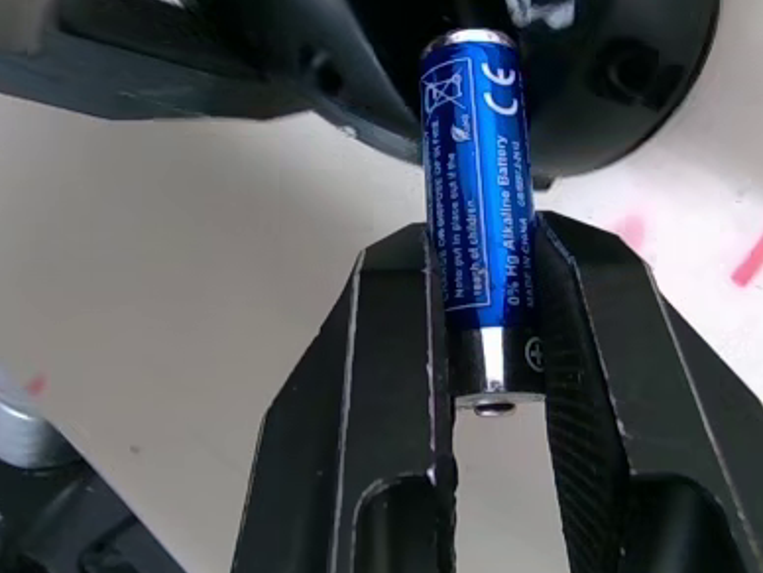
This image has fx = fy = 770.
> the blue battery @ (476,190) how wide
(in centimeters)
Around 1.3 centimeters.
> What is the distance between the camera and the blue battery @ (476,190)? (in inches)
Around 3.7 inches.
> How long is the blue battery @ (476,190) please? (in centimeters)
Around 4.9 centimeters.
